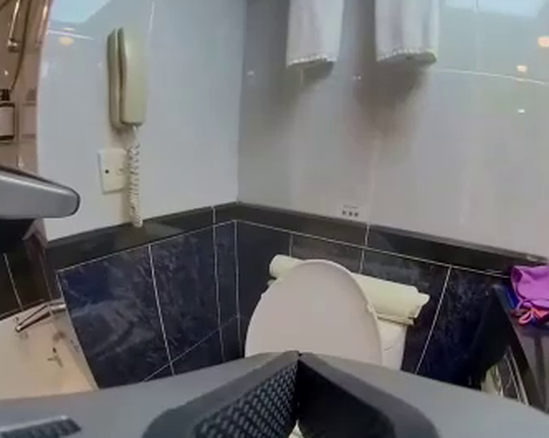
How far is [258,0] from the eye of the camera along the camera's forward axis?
690 millimetres

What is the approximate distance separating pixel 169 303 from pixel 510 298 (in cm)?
89.5

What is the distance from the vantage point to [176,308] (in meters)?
0.72

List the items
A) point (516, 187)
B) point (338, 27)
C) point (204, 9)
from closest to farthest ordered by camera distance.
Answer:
point (516, 187) < point (338, 27) < point (204, 9)

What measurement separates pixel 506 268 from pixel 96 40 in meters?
1.06

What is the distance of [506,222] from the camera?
0.44 m

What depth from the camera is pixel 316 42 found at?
52.4 cm

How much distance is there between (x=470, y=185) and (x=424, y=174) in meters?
0.11

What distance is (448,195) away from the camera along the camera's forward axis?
0.51 meters

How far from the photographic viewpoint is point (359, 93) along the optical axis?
586 mm

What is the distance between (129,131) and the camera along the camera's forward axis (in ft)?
1.65

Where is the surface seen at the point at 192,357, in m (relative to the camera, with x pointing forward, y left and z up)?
(0.803, 0.297, -0.487)

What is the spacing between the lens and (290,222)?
77.1cm

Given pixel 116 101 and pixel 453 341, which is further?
pixel 453 341

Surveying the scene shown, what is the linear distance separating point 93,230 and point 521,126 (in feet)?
3.21

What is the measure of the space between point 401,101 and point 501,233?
1.326 feet

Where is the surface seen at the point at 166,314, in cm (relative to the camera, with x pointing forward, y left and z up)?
(69.4, 32.6, -28.2)

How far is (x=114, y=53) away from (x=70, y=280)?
18.94 inches

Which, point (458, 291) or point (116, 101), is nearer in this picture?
point (116, 101)

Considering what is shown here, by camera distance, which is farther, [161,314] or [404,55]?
[161,314]

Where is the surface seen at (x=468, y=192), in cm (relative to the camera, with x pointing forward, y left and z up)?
(48.5, -45.2, 6.6)

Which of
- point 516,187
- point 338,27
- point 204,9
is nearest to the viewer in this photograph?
point 516,187

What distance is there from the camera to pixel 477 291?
50.0 cm
